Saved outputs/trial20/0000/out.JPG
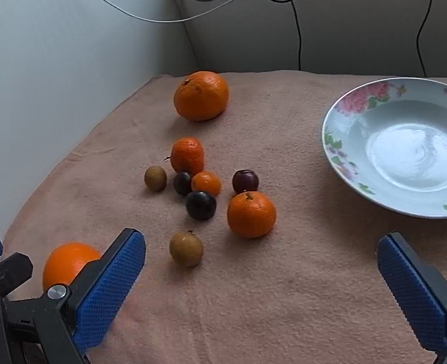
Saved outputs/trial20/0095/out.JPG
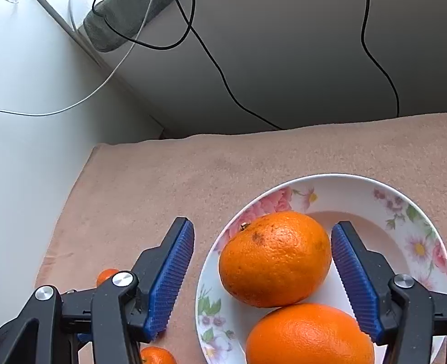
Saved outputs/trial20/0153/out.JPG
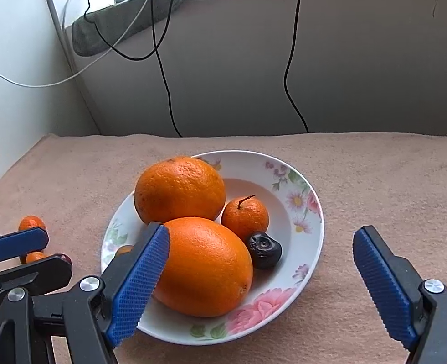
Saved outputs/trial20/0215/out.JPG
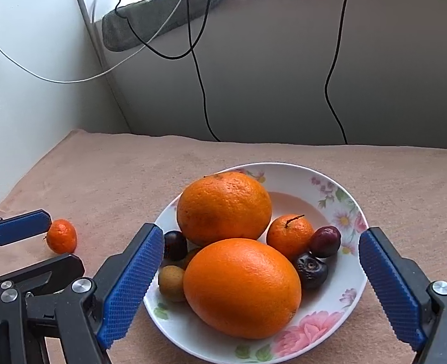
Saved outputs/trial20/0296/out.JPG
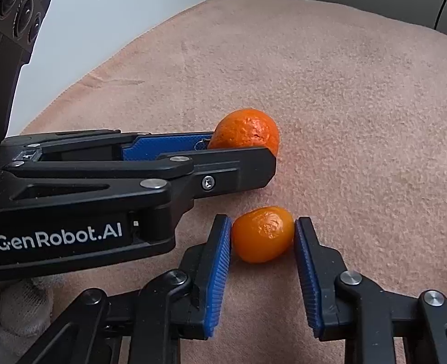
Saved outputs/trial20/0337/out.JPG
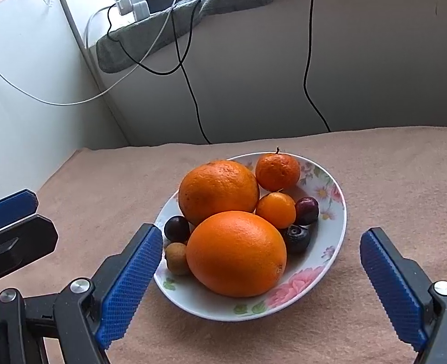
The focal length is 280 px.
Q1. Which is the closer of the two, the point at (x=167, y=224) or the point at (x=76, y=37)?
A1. The point at (x=167, y=224) is the nearer one.

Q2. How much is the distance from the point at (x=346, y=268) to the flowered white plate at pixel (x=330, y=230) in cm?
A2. 3.5 centimeters or so.

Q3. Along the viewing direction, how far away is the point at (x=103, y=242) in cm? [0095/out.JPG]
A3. It's roughly 36.2 centimeters from the lens.

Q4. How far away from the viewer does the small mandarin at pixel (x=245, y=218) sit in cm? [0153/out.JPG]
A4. Estimated at 20.5 centimeters.

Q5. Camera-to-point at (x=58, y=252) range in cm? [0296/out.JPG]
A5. I'd estimate 5.5 centimeters.

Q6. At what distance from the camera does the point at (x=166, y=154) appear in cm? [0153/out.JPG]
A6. 35.0 centimeters or so.

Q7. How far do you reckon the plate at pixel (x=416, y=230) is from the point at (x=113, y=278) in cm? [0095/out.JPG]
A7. My estimate is 16.5 centimeters.

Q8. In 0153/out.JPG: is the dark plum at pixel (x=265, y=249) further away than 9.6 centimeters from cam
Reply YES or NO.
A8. YES

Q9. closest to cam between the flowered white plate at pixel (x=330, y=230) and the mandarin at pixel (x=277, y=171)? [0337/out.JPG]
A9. That's the flowered white plate.

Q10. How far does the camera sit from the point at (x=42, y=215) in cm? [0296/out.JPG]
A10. Approximately 5.2 centimeters.

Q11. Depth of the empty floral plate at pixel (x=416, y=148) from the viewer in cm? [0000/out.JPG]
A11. Somewhere near 21.1 centimeters.

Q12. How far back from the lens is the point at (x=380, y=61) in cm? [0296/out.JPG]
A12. Its depth is about 16.7 centimeters.

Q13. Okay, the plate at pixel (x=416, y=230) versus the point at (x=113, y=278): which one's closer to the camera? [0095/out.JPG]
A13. The point at (x=113, y=278) is closer.

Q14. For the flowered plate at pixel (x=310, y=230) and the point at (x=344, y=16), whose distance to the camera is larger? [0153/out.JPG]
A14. The point at (x=344, y=16), by depth.

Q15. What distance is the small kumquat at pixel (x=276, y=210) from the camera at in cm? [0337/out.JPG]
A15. The depth is 21.0 centimeters.

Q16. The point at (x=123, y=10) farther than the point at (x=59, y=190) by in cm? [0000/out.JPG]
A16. The point at (x=123, y=10) is farther by 6.1 centimeters.

